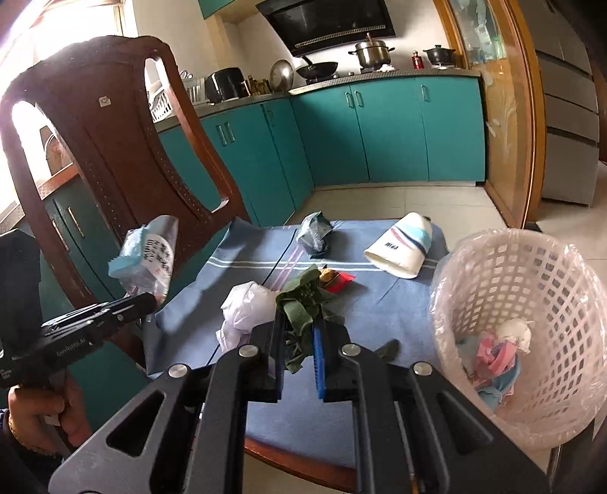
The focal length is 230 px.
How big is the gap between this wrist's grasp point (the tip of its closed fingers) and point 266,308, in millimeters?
133

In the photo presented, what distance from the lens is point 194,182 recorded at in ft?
2.54

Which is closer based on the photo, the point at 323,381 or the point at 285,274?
the point at 323,381

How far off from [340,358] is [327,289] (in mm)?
215

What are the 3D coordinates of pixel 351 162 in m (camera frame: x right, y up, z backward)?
(0.346, 0.571, -1.496)

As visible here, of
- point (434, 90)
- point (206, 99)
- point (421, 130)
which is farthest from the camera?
point (421, 130)

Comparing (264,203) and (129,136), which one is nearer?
(129,136)

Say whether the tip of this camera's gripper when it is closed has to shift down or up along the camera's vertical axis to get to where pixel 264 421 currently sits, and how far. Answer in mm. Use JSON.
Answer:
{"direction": "down", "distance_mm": 135}

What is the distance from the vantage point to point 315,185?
67.20 inches

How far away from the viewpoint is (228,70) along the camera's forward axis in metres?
1.12

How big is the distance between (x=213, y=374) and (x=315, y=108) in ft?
5.25

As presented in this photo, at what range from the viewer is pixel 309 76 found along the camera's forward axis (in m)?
1.34

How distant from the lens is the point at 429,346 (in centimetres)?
19.7

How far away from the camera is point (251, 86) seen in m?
1.47

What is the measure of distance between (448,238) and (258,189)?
3.157 ft

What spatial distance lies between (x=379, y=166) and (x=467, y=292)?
1.35 meters

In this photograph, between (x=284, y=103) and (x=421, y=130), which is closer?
(x=421, y=130)

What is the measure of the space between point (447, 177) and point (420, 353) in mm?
1486

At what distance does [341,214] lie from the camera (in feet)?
4.50

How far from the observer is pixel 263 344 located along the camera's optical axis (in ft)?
0.27

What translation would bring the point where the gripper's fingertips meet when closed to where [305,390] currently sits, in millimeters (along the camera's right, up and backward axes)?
(4, -109, -76)

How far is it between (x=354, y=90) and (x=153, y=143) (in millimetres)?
1291

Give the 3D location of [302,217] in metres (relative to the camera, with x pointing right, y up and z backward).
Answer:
(0.016, 0.181, -1.440)

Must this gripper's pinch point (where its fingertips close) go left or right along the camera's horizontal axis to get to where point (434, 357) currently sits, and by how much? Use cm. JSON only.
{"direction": "right", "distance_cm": 13.3}

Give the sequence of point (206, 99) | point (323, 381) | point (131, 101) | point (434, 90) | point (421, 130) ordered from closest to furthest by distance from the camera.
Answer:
1. point (323, 381)
2. point (131, 101)
3. point (206, 99)
4. point (434, 90)
5. point (421, 130)

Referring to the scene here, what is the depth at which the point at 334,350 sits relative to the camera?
3.16 inches

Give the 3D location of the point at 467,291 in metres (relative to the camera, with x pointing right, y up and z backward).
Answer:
(0.227, -0.061, -0.254)
